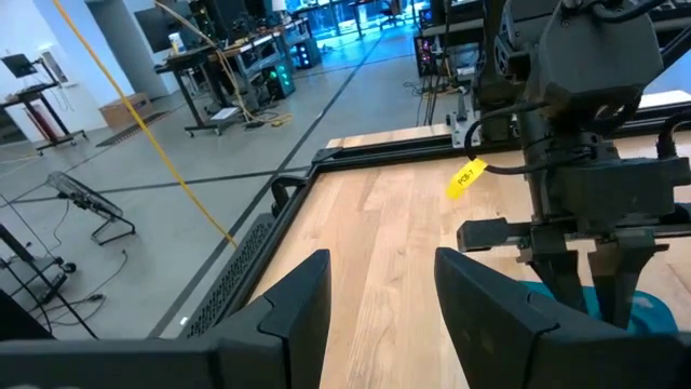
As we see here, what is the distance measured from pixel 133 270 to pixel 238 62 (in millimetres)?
2915

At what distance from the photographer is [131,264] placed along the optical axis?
2.200m

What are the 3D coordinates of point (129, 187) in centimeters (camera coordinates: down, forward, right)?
(-10.2, 338.7, -214.1)

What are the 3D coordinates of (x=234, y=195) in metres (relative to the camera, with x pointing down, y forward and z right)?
(-0.022, 2.686, -0.873)

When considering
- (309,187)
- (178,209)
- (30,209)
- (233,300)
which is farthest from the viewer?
(30,209)

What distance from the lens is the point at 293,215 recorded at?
60.7 centimetres

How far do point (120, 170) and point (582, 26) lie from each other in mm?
4596

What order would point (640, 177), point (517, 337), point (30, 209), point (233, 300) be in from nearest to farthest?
point (517, 337) < point (640, 177) < point (233, 300) < point (30, 209)

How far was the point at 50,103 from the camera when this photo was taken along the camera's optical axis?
17.446ft

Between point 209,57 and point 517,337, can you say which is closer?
point 517,337

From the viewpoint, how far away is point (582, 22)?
201mm

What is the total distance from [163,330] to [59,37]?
5588mm

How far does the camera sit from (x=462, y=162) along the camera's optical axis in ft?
2.071

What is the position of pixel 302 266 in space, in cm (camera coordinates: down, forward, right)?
(1.8, 9.1, -1.2)

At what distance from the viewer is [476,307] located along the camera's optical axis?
7.8cm

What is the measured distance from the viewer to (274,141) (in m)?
3.500

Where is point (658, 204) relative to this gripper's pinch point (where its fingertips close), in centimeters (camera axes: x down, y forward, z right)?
(-1.5, 9.1, 17.0)

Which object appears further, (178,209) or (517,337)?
(178,209)

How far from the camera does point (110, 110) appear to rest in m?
5.574

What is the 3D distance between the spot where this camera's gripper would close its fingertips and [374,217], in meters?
0.445

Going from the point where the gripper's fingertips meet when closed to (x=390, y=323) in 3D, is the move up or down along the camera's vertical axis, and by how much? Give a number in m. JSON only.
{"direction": "down", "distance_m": 0.117}

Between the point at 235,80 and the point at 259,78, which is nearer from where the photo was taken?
the point at 235,80

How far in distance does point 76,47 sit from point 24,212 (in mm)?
3055

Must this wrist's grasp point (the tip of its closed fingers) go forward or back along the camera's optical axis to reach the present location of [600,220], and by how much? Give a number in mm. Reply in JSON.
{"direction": "forward", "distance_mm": 114}

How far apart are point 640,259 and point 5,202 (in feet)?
16.967

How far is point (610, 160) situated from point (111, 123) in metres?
6.964

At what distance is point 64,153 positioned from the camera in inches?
202.52
